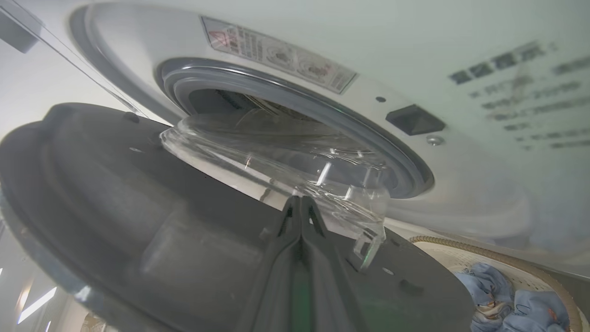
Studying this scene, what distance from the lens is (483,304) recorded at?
373mm

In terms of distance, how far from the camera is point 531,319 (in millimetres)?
307

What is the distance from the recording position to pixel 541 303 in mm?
307

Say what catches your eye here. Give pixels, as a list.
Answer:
- glass bowl [276, 157]
- latch socket [415, 120]

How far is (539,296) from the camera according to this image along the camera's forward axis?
0.31m

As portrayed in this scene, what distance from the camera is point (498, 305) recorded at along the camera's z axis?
0.35 metres
